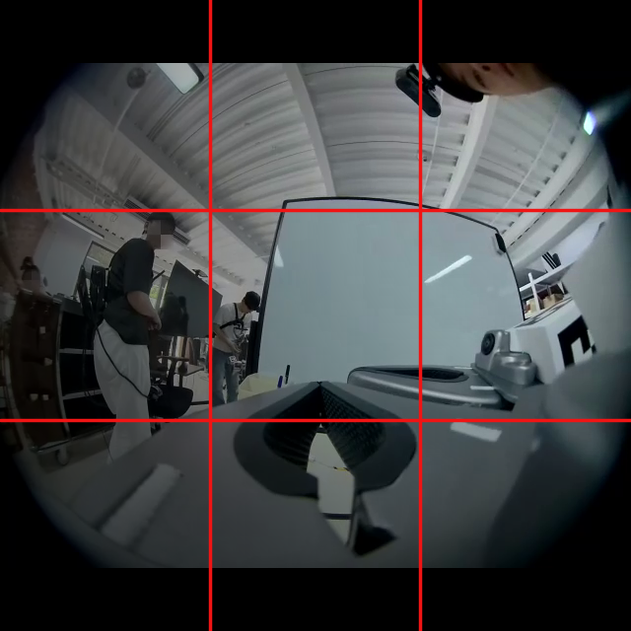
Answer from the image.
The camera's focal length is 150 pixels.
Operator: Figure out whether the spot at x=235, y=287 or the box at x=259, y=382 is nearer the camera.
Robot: box at x=259, y=382
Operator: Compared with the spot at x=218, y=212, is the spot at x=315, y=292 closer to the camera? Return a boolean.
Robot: True
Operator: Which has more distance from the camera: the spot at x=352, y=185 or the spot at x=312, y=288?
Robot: spot at x=352, y=185
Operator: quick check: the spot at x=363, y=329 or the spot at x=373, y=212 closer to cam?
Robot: spot at x=363, y=329
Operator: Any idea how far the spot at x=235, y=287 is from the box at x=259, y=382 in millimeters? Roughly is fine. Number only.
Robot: 4691
